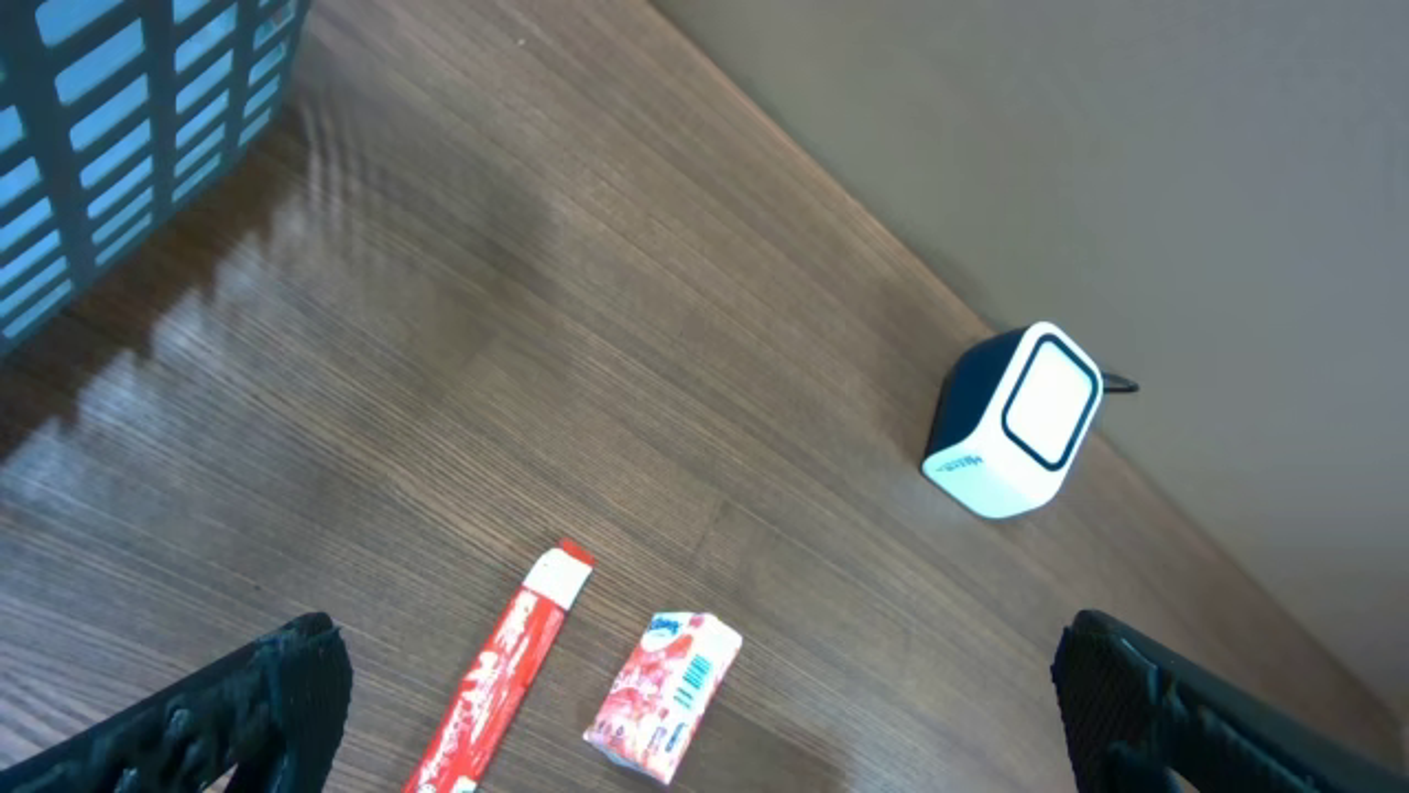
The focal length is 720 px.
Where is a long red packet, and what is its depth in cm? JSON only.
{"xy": [496, 681], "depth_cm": 32.8}
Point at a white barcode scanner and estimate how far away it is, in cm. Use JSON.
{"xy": [1020, 397], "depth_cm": 49.1}
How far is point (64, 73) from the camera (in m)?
0.162
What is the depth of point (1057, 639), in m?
0.558
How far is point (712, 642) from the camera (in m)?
0.342
